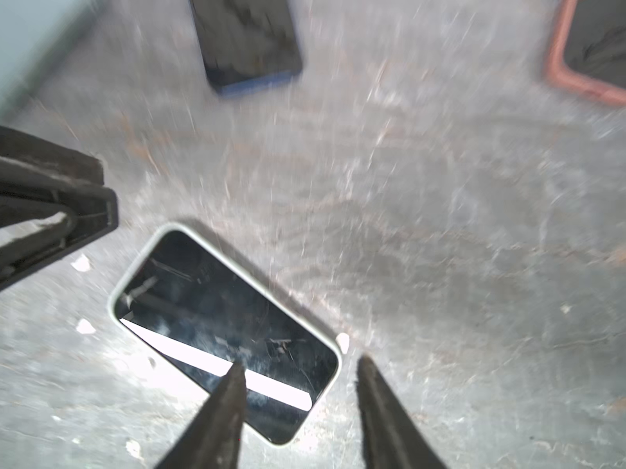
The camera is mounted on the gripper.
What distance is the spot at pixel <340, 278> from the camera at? 8 inches
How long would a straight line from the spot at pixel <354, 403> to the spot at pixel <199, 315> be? 5 inches
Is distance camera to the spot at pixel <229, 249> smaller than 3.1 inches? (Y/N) N
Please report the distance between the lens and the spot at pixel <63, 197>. 3 inches
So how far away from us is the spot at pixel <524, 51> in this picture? 8 inches
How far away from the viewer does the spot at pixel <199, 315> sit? 7 inches
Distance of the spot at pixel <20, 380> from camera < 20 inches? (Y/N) Y
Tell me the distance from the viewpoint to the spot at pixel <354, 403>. 8 inches
